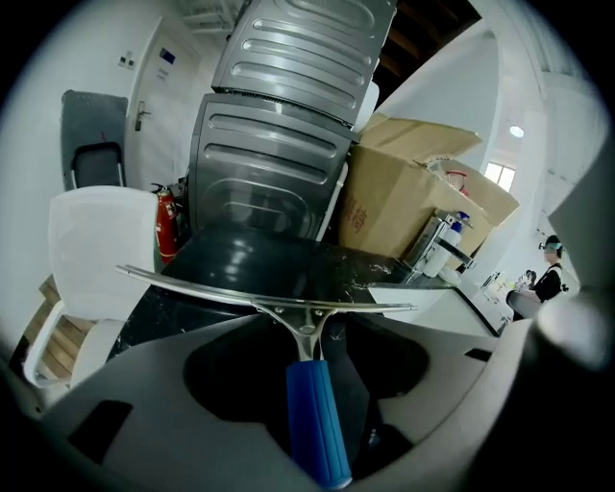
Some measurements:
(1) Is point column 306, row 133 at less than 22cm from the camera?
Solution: no
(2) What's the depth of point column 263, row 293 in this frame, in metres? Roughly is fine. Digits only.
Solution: 0.14
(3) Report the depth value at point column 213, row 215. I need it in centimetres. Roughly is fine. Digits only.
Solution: 50
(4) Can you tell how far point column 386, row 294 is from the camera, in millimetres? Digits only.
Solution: 234
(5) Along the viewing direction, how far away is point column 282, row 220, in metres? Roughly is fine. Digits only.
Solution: 0.56
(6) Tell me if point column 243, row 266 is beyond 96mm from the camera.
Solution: yes
